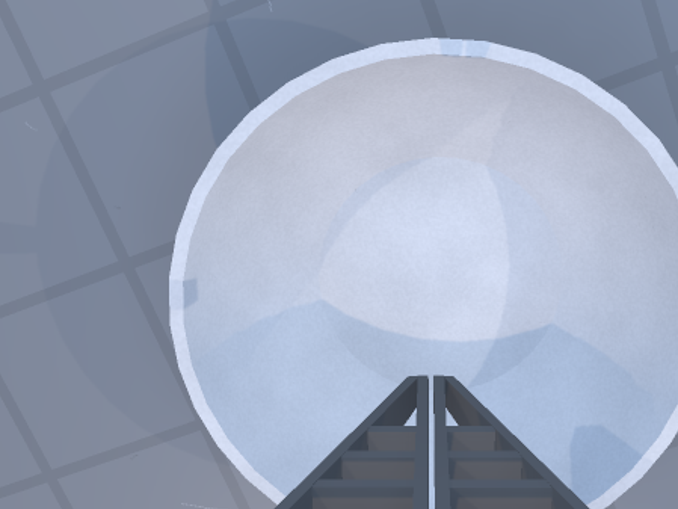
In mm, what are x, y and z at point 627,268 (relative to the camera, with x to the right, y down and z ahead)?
(66, 3, 181)

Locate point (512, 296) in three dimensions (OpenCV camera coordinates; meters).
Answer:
(0.043, 0.011, 0.199)

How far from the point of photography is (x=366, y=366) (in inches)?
8.21

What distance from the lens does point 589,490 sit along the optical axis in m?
0.178

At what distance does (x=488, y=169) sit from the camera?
0.629 ft

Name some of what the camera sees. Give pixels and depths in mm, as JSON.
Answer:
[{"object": "bowl", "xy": [443, 266], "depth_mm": 199}]

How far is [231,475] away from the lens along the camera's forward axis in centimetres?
22.6

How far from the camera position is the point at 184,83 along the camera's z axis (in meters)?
0.200

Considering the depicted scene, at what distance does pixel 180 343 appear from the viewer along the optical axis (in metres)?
0.178

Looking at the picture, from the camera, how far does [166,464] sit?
228mm

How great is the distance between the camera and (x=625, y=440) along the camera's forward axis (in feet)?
0.583
